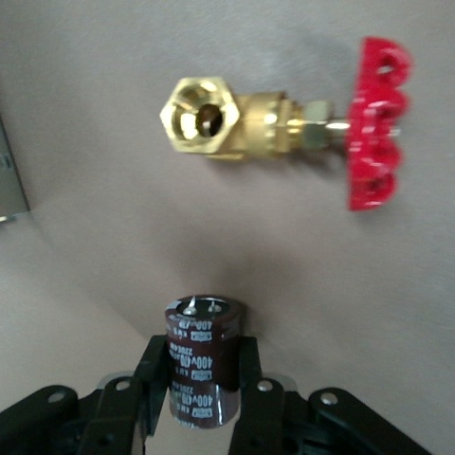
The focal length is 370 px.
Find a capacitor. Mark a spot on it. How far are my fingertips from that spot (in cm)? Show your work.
Where the fingertips would meet: at (202, 370), depth ≈ 16.4 cm
Capacitor: at (202, 322), depth ≈ 13.6 cm
Ahead = object depth - fingertip depth = 13.6 - 16.4 = -2.8 cm
Right of the fingertips ≈ 0.2 cm
Down from the fingertips ≈ -2.8 cm
Distance = sqrt(ahead^2 + right^2 + down^2) = sqrt((-2.8)^2 + 0.2^2 + (-2.8)^2) = 4.0 cm
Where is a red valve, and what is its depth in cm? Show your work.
Pixel: (377, 104)
Edges: (366, 208), (387, 40)
Size in the image = sqrt((387 - 366)^2 + (208 - 40)^2) = 169 px
True size ≈ 4.7 cm
Depth = focal length * true size / size in the image = 370 * 4.7 / 169 = 10.3 cm
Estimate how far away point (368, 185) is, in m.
0.108
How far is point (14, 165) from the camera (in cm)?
17.5
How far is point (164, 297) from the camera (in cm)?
17.2
